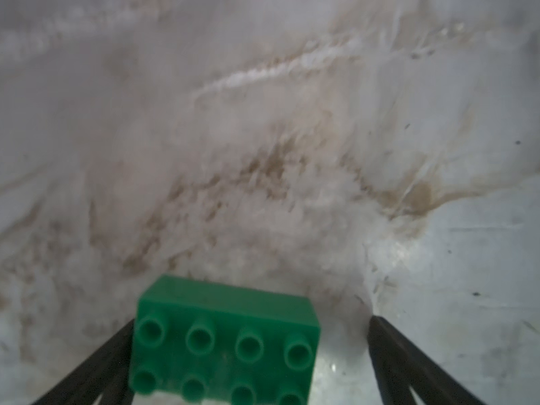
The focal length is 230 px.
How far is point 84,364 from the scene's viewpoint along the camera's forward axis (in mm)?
67

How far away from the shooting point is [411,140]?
9.4 centimetres

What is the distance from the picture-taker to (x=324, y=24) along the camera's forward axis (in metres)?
0.089

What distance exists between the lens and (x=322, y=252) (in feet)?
0.316

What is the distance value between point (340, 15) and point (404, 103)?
0.041 metres

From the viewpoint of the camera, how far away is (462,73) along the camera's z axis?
0.093 meters

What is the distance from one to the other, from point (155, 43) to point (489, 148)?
13.9 centimetres

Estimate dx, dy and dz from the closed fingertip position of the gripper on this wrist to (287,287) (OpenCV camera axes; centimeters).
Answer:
(1.1, -1.7, 0.1)

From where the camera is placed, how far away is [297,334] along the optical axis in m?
0.077

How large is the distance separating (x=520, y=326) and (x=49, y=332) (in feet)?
0.664

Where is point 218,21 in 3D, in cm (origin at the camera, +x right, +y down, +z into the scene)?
(-2.0, -6.5, 8.7)

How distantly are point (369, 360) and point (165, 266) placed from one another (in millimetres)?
95

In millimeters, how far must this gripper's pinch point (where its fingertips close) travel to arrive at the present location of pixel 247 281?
20

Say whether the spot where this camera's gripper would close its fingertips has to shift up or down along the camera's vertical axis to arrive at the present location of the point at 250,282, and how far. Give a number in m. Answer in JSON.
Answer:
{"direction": "up", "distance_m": 0.019}

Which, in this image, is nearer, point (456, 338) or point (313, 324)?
point (313, 324)

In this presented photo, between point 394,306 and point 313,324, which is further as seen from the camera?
point 394,306

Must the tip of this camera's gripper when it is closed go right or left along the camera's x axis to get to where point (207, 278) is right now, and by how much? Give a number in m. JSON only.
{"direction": "left", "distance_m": 0.022}

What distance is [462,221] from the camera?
0.098 metres

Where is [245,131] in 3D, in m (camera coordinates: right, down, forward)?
(-0.010, -0.027, 0.091)

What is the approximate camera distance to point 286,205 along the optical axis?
0.094 m

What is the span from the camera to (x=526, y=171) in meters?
0.098

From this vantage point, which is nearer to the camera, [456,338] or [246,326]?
[246,326]

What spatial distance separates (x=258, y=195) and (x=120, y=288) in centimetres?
6.9

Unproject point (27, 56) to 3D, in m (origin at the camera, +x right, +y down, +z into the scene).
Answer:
(-0.095, -0.053, 0.084)

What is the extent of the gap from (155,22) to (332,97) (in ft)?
0.243
